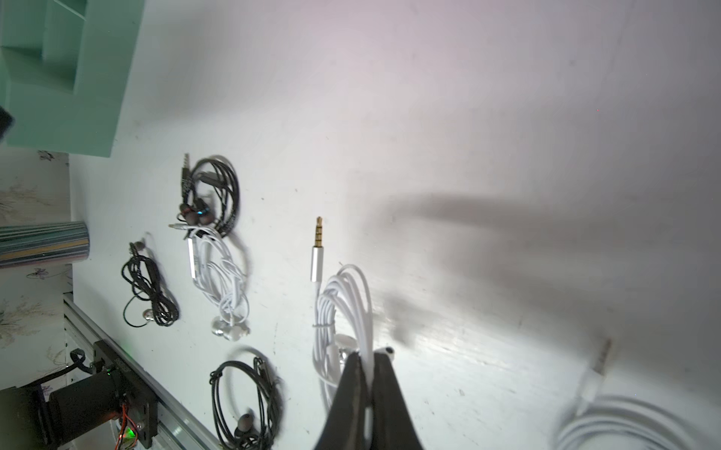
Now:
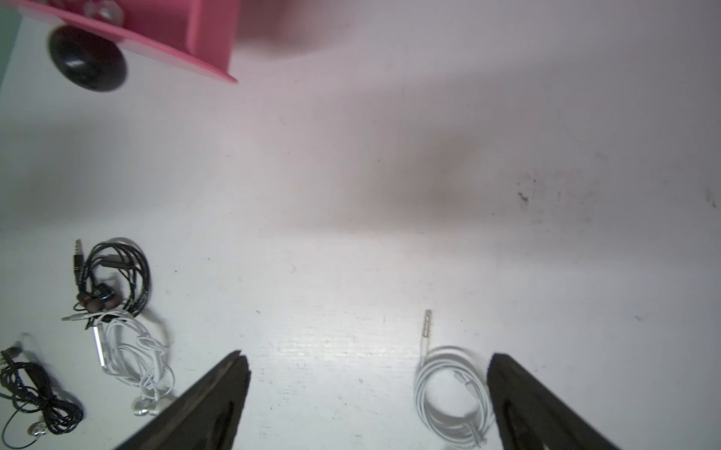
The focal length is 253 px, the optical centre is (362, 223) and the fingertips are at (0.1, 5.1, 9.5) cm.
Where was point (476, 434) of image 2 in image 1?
out of view
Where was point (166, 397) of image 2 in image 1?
[240, 325]
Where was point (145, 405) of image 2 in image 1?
[221, 326]
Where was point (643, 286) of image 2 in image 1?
out of view
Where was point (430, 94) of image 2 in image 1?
out of view
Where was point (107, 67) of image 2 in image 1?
out of view
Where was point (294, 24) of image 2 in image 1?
out of view
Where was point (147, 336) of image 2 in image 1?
[229, 260]
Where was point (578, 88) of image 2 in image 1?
out of view
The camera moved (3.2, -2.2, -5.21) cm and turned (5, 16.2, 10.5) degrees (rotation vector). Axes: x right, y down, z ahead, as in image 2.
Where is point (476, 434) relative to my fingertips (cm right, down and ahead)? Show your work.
In image 1: out of view, so can't triangulate
Depth: about 17.3 cm
Right of the camera: about 7.8 cm
Down from the camera: about 13.5 cm
From the fingertips = (right, down, depth) - fingertips = (7.8, 13.5, 17.3) - (0.1, 5.1, 9.5) = (7.7, 8.4, 7.8) cm
Is that point where the fingertips would close? no
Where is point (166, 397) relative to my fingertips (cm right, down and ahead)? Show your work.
In image 1: (240, 325)
Lens distortion: small, but non-square pixels can throw off triangulation
Depth: about 23.3 cm
Right of the camera: about -18.1 cm
Down from the camera: about 15.0 cm
From the fingertips = (right, down, depth) - fingertips = (-18.1, 15.0, 23.3) - (0.1, 5.1, 9.5) = (-18.2, 9.9, 13.8) cm
Is that point where the fingertips would close? no
